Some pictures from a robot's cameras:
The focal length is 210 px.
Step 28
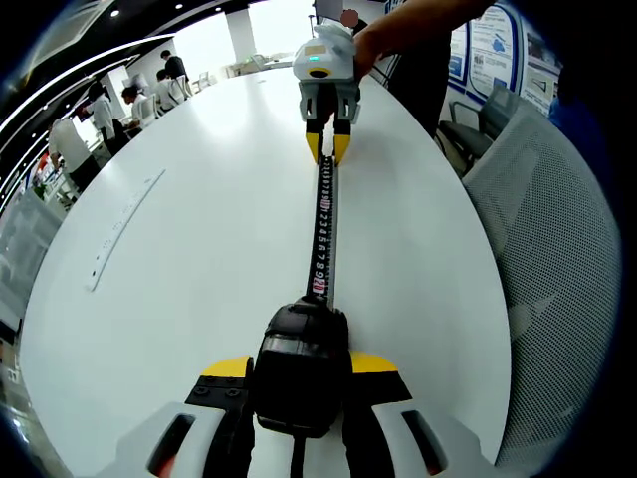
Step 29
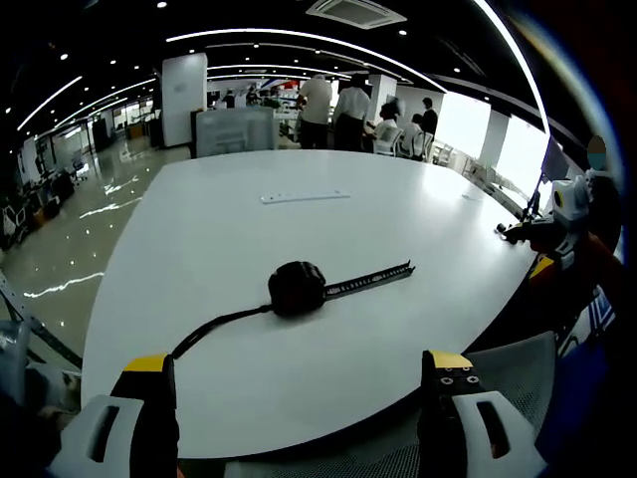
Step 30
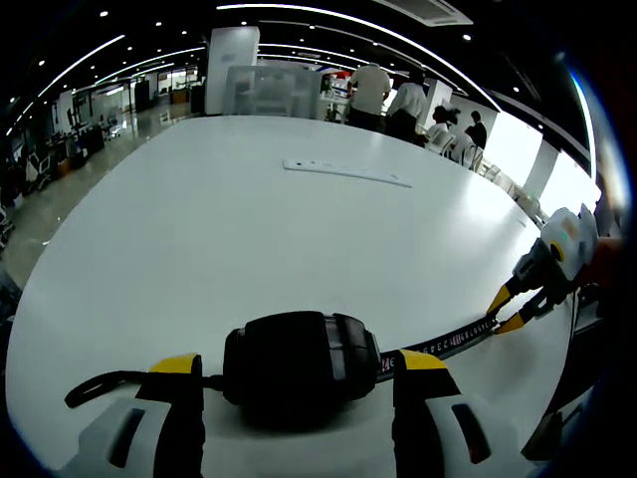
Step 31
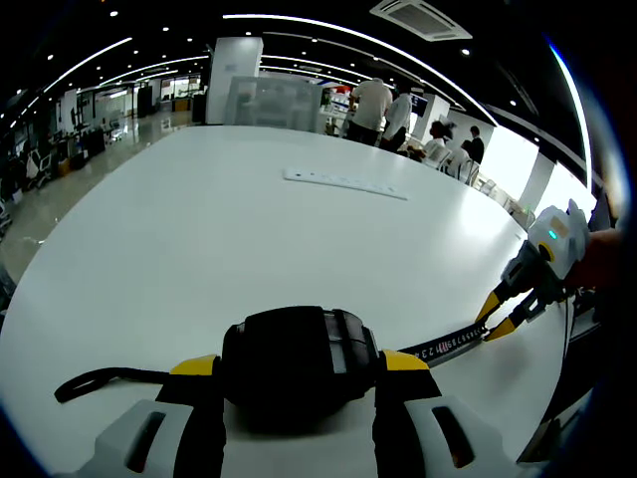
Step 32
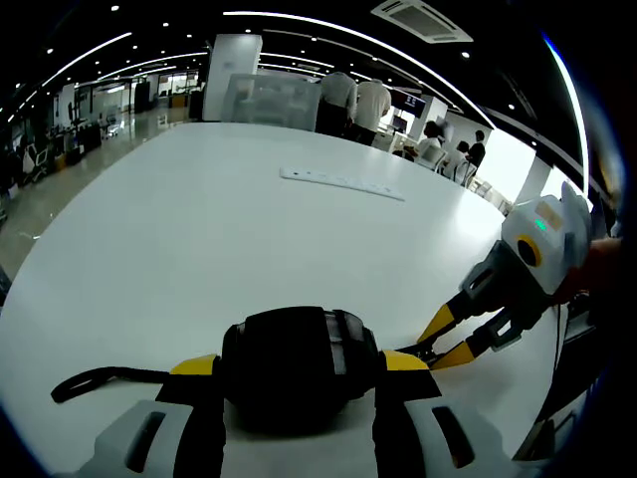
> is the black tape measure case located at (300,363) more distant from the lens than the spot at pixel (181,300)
No.
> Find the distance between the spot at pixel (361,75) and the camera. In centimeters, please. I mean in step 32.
About 451.5 cm.
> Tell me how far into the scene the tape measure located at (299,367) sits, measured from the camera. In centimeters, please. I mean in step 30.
About 6.8 cm.
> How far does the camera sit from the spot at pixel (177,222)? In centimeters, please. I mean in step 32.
About 23.1 cm.
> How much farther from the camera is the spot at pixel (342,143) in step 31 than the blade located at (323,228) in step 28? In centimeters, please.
55.0 cm.
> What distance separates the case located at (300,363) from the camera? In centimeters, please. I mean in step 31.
About 7.2 cm.
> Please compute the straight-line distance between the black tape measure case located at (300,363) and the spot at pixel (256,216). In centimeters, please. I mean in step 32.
About 23.1 cm.
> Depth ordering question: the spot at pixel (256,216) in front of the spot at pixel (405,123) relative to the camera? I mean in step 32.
Yes.
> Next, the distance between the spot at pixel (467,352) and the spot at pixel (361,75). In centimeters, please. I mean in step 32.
About 707.0 cm.
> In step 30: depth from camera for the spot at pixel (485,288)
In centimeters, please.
About 24.2 cm.
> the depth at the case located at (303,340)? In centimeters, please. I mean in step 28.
About 8.8 cm.
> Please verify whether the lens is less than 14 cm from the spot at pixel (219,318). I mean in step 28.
No.
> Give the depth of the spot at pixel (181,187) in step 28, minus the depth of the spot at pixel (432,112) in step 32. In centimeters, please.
-407.8 cm.
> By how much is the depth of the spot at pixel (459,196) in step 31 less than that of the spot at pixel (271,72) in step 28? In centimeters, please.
37.8 cm.
